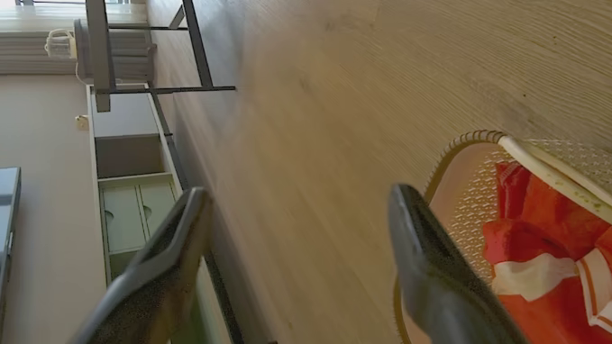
Say the depth of the point at x=281, y=63. (in millimeters)
Answer:
1188mm
depth of the point at x=424, y=114
(in millimeters)
Answer:
676mm
Tell me which of the point at x=312, y=241 and the point at x=371, y=139 sits nearer to the lens.
Answer:
the point at x=371, y=139
how much further is the point at x=119, y=113 than the point at x=351, y=86 from the cam
(in millimeters)
Answer:
1476mm
